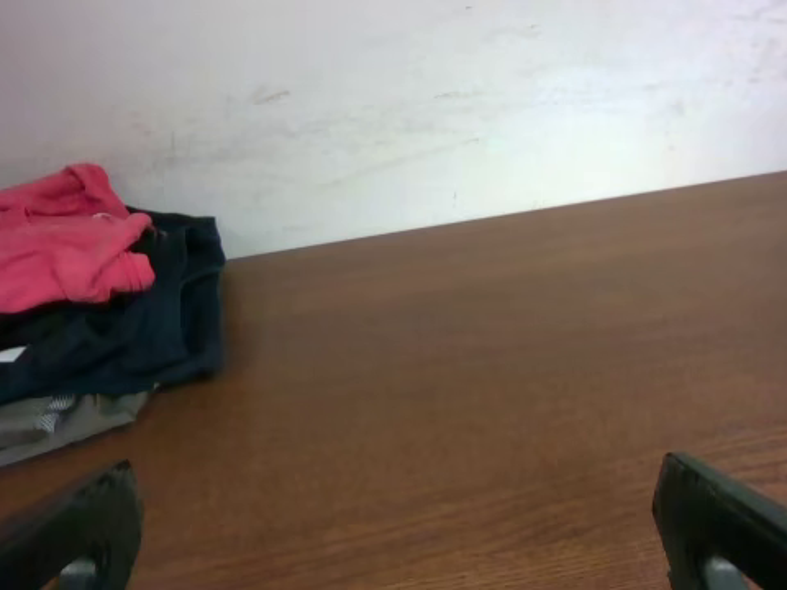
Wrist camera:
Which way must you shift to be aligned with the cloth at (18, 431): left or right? left
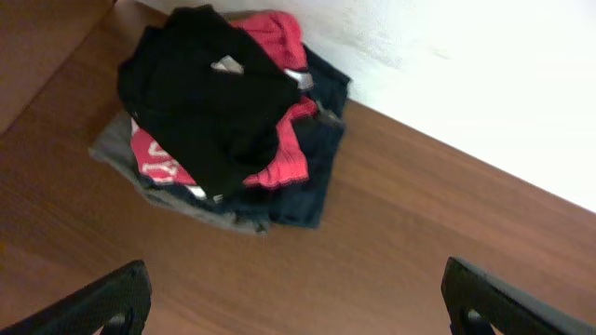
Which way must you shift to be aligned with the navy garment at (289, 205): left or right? left
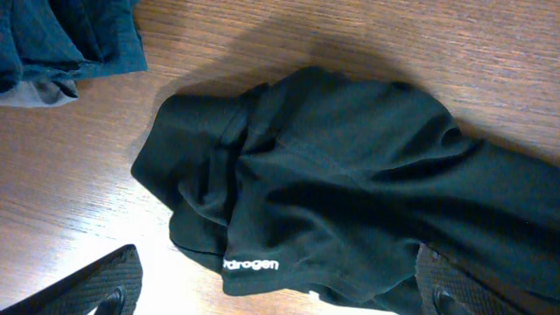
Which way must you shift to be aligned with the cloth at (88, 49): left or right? left
